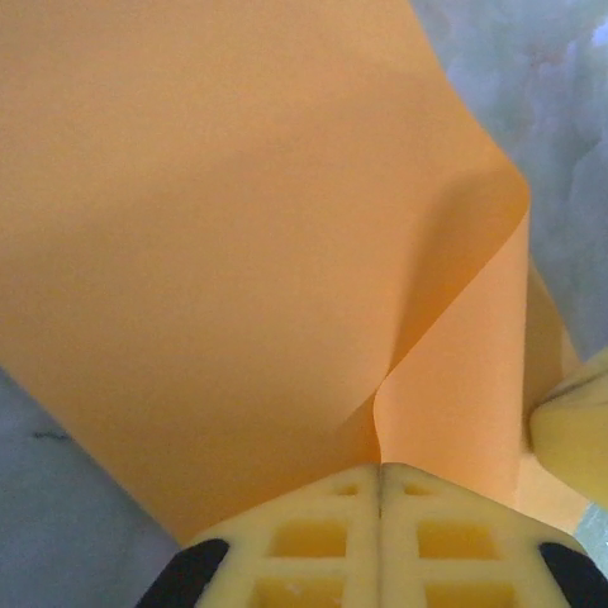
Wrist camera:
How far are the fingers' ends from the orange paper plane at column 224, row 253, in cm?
5 cm
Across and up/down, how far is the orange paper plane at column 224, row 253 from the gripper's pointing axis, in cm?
3 cm to the left / 4 cm up
